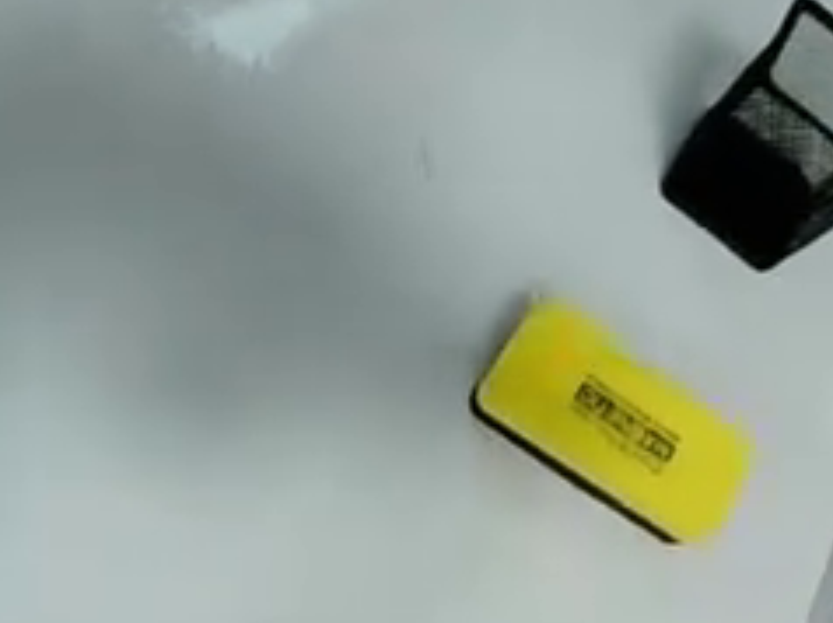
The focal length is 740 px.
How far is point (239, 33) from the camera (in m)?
0.314
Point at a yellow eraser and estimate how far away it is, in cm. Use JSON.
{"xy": [603, 418], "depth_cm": 27.7}
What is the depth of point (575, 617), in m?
0.277
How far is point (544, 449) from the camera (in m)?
0.272
